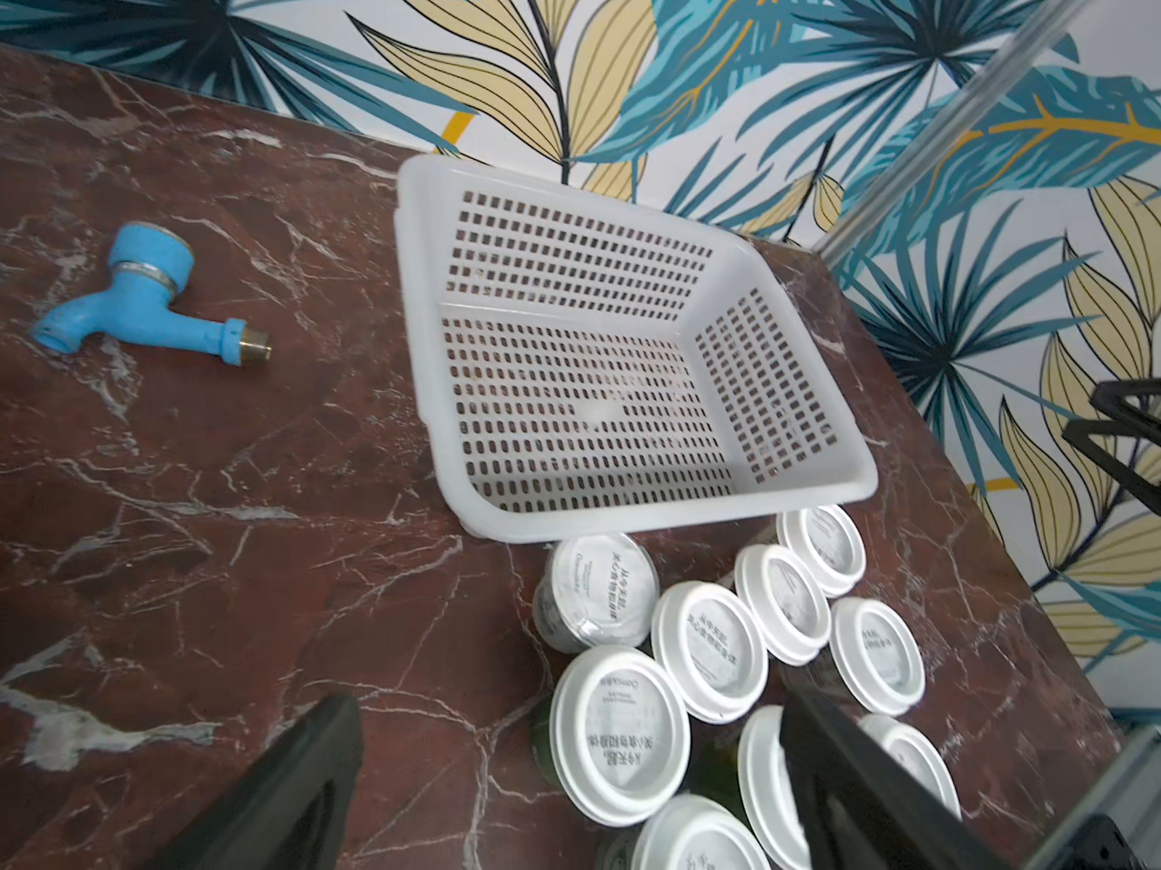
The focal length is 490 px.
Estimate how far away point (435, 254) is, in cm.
37.4
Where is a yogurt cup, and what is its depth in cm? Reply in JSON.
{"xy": [612, 717], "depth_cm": 24.2}
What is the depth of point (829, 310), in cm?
74.9
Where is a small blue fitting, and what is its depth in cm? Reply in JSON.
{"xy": [129, 312], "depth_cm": 28.1}
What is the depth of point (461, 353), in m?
0.40
